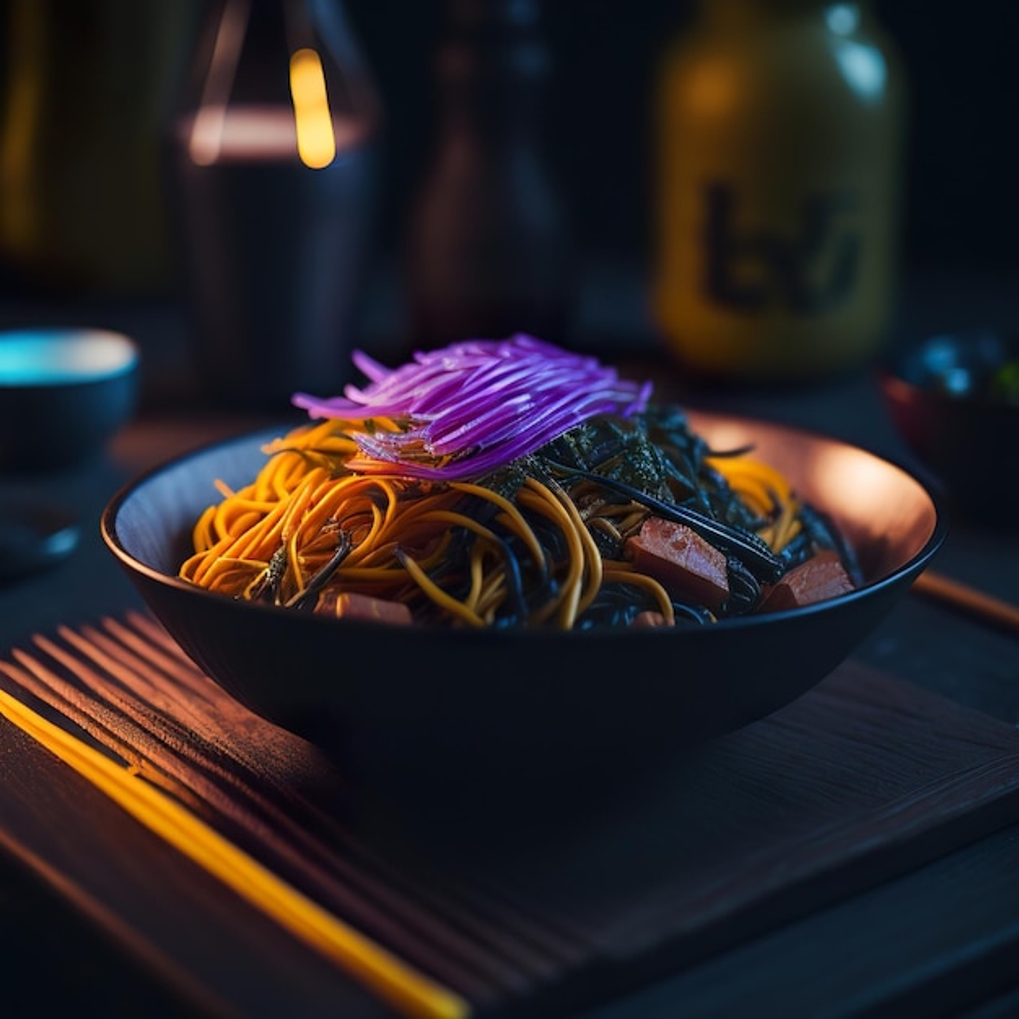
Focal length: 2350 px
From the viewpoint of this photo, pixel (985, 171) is 1208 millimeters away.
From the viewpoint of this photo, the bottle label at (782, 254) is 922 millimeters away.
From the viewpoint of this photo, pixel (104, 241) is 1079 millimeters away.
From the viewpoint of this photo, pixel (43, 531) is 725 millimeters away.
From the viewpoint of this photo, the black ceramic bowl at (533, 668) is 487 millimeters away.
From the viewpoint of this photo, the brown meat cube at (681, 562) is 539 millimeters away.
